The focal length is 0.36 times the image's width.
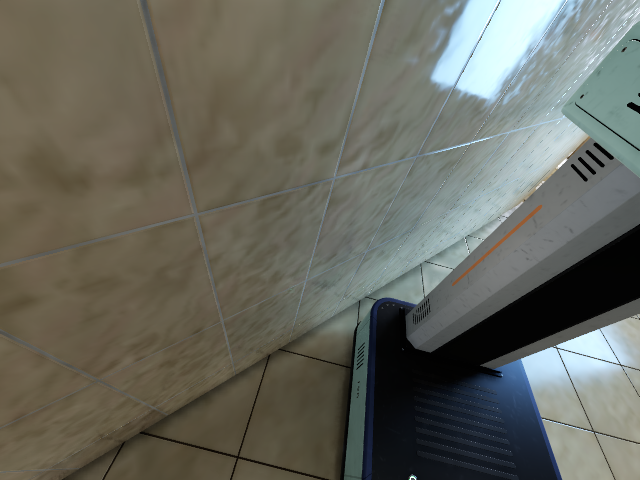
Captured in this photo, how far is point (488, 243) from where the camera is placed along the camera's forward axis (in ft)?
1.621

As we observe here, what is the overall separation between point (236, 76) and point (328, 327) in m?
0.931

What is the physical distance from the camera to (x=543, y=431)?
0.657m

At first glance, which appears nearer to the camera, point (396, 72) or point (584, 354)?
point (396, 72)

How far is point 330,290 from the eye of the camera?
773 mm

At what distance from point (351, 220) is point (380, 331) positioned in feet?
1.331

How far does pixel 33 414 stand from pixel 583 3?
111.4 cm

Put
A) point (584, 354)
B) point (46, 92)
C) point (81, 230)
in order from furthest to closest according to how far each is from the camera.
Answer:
point (584, 354)
point (81, 230)
point (46, 92)

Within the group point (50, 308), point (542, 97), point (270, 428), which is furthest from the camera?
point (270, 428)

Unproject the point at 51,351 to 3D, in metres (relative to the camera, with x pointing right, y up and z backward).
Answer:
(-0.331, -0.138, -0.311)

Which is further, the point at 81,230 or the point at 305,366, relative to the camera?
the point at 305,366

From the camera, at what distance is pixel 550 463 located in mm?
612

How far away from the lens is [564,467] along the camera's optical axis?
2.753ft

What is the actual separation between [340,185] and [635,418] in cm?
155.9

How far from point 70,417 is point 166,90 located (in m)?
0.589

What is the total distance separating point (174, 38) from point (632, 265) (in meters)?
0.624

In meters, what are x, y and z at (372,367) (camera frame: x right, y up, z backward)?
(0.142, -0.344, -0.681)

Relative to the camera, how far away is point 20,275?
22.7cm

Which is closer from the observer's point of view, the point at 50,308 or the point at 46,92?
the point at 46,92

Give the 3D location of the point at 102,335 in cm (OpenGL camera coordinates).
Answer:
(-29.5, -13.0, -34.2)

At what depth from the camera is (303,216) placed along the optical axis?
0.412 metres

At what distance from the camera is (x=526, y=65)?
0.479 metres

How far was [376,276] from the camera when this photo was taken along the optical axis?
0.979 meters
